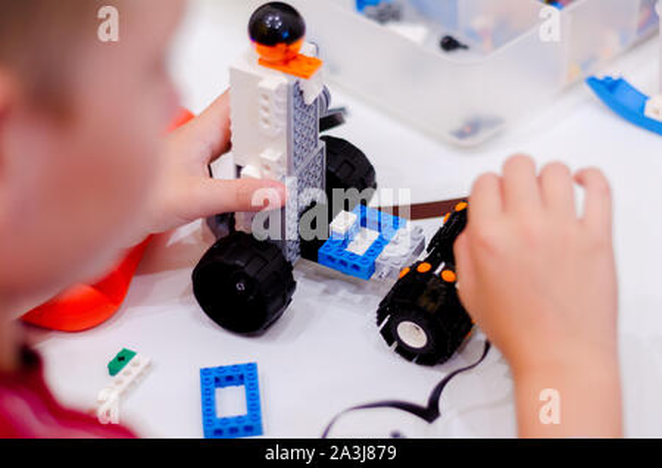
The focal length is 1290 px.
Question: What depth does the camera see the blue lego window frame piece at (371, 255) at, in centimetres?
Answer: 67.2cm

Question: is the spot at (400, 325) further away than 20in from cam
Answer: yes

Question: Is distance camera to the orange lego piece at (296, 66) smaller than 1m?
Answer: yes

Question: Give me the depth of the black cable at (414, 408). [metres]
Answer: 0.627m

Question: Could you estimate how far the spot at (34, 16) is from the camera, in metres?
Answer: 0.408m

